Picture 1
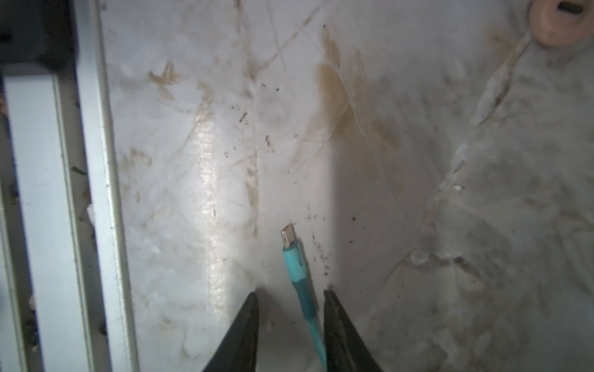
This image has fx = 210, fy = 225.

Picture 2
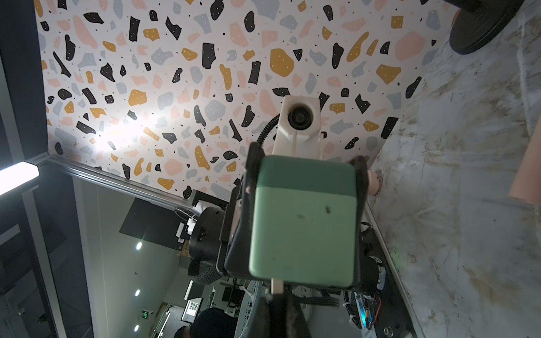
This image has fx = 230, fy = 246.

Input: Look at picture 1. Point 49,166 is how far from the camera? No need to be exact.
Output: 9 centimeters.
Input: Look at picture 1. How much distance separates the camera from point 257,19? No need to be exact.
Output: Estimated at 9 centimeters.
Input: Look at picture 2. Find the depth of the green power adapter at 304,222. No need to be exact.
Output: It's about 9 centimeters away.
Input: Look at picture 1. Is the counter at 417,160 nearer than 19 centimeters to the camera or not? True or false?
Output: True
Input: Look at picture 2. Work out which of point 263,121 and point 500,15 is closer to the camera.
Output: Point 500,15 is closer to the camera.
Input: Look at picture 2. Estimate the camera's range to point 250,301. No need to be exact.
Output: 82 centimeters or so.
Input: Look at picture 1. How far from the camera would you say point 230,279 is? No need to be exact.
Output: 10 centimeters, roughly.
